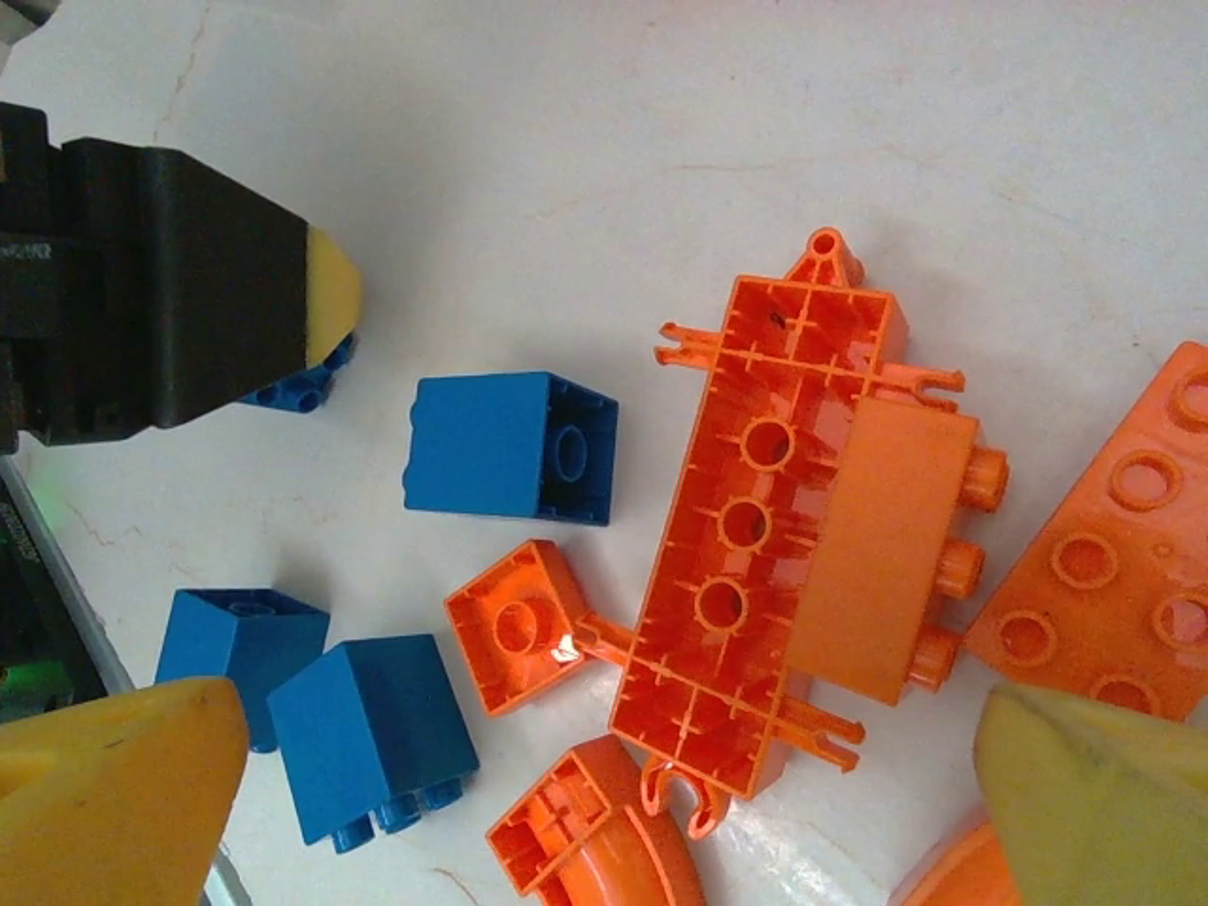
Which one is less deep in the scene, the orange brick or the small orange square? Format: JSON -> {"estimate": "orange brick"}
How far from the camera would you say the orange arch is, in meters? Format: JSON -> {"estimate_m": 0.153}
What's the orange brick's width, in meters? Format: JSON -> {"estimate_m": 0.025}
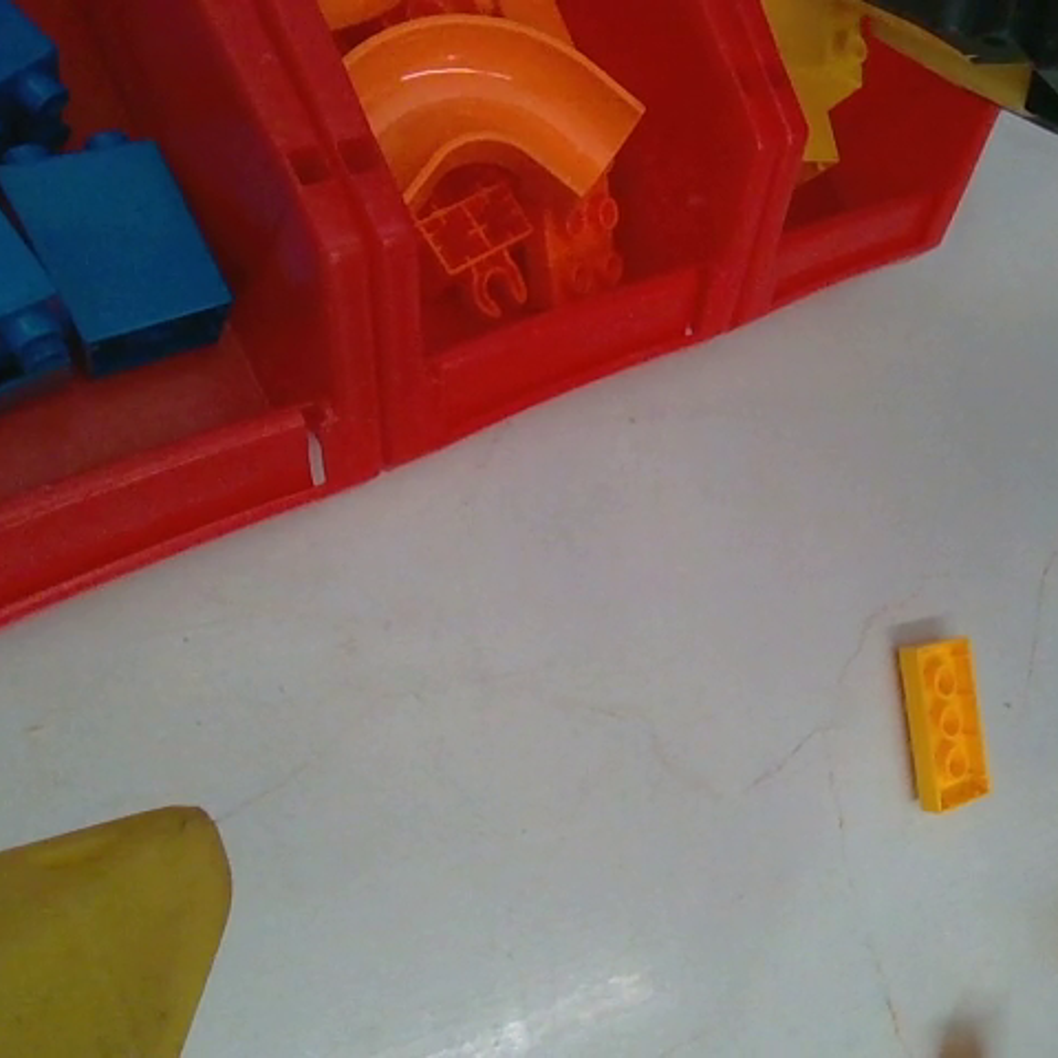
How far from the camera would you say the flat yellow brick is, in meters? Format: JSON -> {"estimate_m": 0.338}
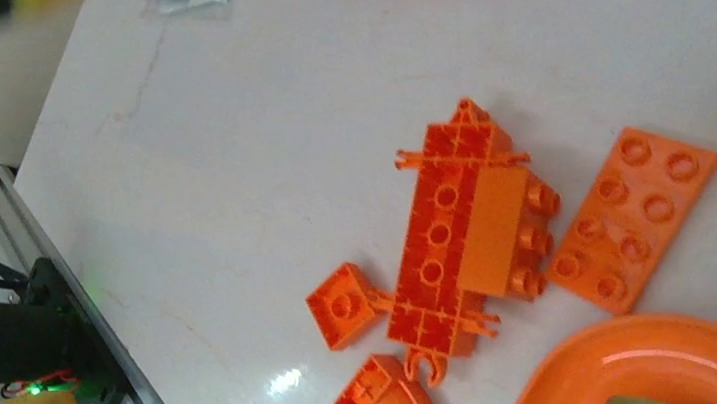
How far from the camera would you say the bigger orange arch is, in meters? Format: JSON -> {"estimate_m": 0.170}
